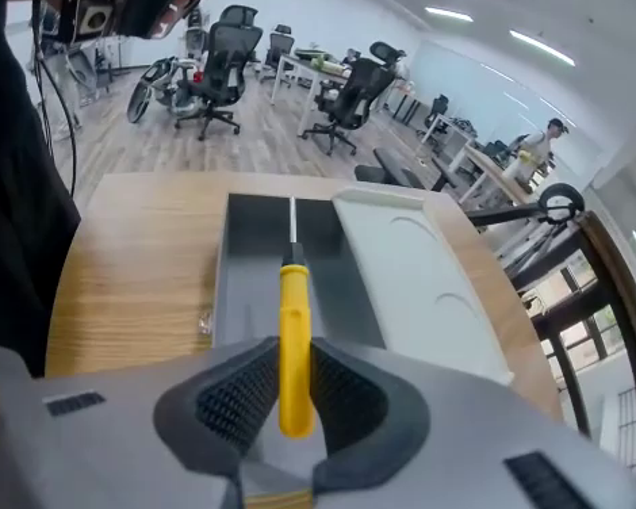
In terms of distance to the camera, which is greater: the surface at (420,261) or the surface at (475,176)? Reply in plain English.
The surface at (475,176) is deeper.
Depth reading at the surface at (332,159)? No need to be exact. Reply in plain English.
Approximately 205 centimetres.
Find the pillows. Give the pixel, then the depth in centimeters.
I don't see any pillows in this image.
Point to a screwdriver, then give the depth in centimeters.
(294,317), 12 centimetres
